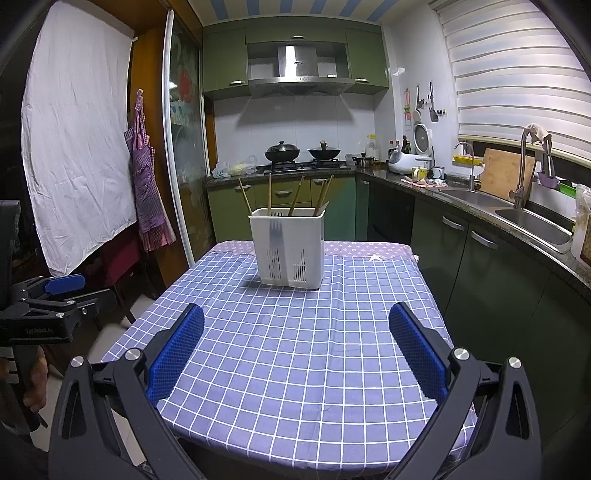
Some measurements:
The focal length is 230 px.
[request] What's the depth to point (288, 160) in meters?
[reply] 2.0
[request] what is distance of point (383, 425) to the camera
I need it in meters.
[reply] 0.2
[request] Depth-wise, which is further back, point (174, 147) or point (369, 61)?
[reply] point (369, 61)
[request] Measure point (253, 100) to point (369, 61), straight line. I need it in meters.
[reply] 1.2
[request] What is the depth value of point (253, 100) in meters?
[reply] 2.0
